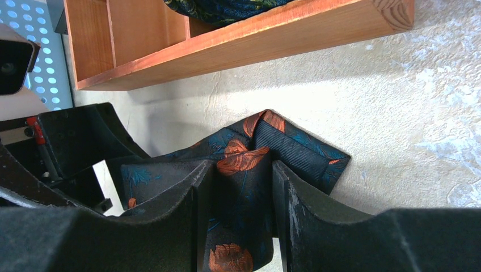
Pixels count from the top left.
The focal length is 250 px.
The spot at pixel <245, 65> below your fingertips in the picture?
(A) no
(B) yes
A
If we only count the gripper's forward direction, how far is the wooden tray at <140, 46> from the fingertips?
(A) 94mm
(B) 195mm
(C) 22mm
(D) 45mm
A
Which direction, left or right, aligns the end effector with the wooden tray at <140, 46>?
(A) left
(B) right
A
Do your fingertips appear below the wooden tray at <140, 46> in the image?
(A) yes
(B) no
A
